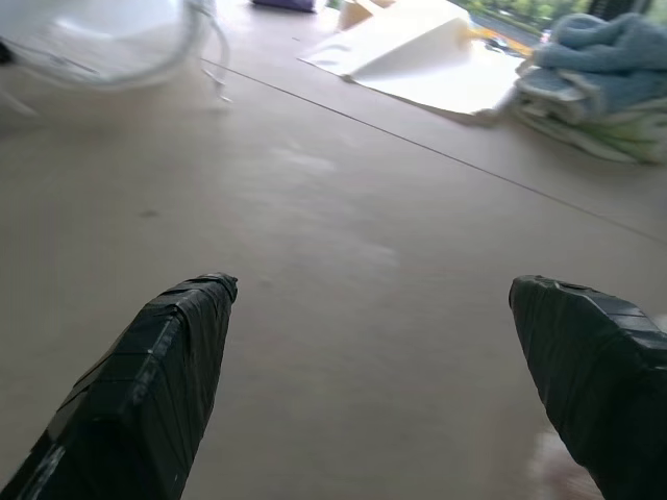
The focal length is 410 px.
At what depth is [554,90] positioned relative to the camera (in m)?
0.342

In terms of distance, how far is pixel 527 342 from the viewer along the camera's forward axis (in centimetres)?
9.3

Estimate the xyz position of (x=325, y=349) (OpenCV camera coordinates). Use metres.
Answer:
(-0.001, 0.040, 0.172)

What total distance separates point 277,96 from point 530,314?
327mm

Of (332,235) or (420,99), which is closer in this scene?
(332,235)

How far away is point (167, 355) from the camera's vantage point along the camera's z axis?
0.209 feet

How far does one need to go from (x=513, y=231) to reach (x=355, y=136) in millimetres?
140

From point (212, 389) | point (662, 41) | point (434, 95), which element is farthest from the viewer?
point (434, 95)

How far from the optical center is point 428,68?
43.4 cm

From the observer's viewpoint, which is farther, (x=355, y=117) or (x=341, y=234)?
(x=355, y=117)

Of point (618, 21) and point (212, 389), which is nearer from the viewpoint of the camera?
point (212, 389)

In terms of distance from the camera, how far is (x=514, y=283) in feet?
0.338

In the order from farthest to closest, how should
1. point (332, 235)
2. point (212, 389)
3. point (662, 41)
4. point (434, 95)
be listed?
point (434, 95) → point (662, 41) → point (332, 235) → point (212, 389)

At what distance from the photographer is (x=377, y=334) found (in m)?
0.181

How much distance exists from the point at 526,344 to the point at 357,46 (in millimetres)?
430

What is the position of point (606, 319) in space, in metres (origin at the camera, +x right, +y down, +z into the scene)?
(0.047, 0.011, 0.068)

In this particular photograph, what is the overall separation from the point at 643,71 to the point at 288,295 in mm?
342

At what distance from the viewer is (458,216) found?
25.8cm

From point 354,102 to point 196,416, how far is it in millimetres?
346

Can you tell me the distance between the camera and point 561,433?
7.7 cm

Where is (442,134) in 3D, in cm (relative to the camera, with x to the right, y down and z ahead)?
(9.5, -9.9, 34.3)

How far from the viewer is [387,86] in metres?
0.405
